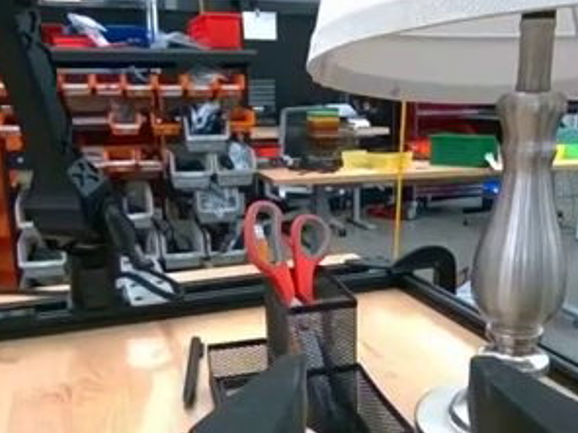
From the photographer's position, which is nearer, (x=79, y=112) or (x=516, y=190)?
(x=516, y=190)

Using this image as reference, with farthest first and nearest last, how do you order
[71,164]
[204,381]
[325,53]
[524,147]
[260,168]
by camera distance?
[260,168], [71,164], [204,381], [524,147], [325,53]

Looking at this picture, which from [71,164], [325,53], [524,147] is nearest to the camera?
[325,53]

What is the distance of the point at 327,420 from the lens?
0.460 metres

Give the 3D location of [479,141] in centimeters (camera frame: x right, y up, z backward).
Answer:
(80.4, 31.2, -264.5)

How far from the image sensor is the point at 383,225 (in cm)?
467.0

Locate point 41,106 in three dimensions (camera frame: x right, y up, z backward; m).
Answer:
(-0.233, 0.103, -0.622)

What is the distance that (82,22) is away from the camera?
2.474 m

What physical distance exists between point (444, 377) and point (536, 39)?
12.21 inches

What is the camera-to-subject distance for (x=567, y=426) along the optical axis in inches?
2.85

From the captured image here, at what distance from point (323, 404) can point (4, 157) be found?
2.178 metres

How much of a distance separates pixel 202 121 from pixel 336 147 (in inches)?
30.67

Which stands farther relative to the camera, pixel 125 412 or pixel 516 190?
pixel 125 412

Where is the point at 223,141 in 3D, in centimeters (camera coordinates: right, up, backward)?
(-22.7, 26.2, -229.7)

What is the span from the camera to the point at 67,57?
2.222 meters

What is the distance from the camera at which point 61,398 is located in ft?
1.758

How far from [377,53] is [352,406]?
0.819 feet

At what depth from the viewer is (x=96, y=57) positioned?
2254 millimetres

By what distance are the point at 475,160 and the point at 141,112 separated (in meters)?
1.360

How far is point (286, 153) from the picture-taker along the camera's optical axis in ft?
9.305

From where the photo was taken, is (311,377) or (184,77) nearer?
(311,377)

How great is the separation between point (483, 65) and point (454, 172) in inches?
87.31

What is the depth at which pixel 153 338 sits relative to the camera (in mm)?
664
